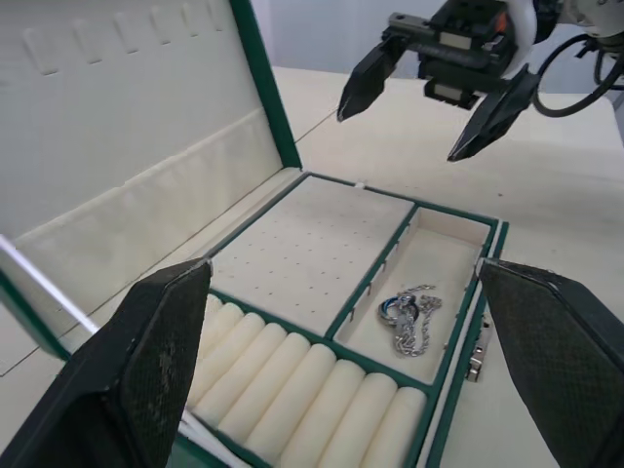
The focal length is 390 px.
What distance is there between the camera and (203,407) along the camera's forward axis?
16.6cm

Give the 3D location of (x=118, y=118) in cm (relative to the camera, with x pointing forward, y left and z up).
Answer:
(21.9, 11.2, 6.6)

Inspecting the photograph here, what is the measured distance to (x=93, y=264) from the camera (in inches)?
8.28

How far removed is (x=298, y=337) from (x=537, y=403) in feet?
0.43

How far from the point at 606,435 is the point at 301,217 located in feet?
0.75

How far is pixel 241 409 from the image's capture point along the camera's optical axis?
0.542 ft

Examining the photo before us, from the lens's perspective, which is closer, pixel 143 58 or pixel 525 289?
pixel 525 289

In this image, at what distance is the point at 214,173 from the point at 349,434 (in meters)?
0.20

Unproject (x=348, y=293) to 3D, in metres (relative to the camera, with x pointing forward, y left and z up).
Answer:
(0.218, -0.020, -0.035)

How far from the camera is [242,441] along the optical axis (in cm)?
15.5

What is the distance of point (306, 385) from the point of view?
0.571 ft

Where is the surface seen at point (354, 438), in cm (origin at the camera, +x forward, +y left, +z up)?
(15.5, -1.7, -8.4)

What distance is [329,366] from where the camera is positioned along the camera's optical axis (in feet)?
0.60

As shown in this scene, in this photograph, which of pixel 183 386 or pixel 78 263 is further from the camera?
pixel 78 263

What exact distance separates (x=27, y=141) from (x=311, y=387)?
0.581 feet

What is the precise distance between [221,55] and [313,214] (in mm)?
136

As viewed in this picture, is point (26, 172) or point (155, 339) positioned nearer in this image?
point (155, 339)

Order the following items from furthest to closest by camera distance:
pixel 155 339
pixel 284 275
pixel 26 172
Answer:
pixel 284 275 → pixel 26 172 → pixel 155 339

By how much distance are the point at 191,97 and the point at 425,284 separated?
19.9 cm

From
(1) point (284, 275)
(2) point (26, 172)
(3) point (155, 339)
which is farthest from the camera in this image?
(1) point (284, 275)

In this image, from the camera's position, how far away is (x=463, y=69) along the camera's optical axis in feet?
0.77

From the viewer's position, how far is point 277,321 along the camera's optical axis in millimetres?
202

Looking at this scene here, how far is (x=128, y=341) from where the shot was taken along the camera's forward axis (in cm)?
6.1
